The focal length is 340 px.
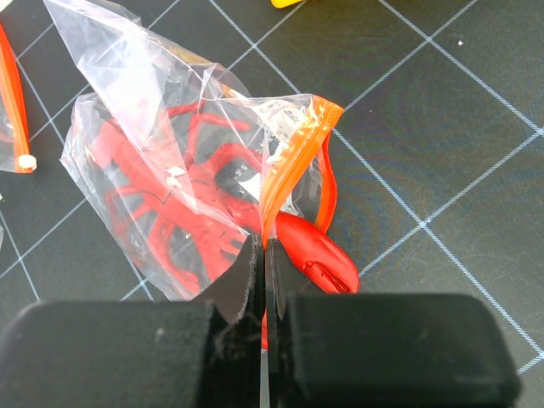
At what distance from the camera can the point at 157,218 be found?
263 millimetres

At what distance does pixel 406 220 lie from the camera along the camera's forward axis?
0.249m

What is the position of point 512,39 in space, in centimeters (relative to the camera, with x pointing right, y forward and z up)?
(18.1, 25.2, 12.4)

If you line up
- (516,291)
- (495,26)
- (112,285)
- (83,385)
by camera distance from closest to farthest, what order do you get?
1. (83,385)
2. (516,291)
3. (495,26)
4. (112,285)

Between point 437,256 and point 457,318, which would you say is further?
point 437,256

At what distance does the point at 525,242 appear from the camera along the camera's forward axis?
0.226 metres

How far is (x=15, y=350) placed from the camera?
31mm

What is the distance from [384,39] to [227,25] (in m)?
0.147

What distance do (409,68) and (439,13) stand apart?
0.052 meters

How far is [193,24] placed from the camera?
1.100 ft

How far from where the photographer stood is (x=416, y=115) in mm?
261

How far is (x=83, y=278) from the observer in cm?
31.5

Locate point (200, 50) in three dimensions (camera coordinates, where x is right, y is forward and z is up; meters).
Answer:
(-0.069, 0.325, 0.148)

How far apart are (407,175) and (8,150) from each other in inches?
15.07

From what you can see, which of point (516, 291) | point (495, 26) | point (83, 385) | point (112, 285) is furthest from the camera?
point (112, 285)

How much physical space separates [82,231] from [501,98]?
1.236 feet

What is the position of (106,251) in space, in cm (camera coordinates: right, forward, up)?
(-15.5, 31.4, -4.5)

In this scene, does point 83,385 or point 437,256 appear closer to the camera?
point 83,385

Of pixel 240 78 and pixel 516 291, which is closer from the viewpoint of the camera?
pixel 516 291

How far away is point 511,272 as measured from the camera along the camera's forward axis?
0.738ft

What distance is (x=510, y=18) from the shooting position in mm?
255

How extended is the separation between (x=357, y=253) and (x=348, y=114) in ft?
0.367

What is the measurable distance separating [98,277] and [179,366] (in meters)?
0.323
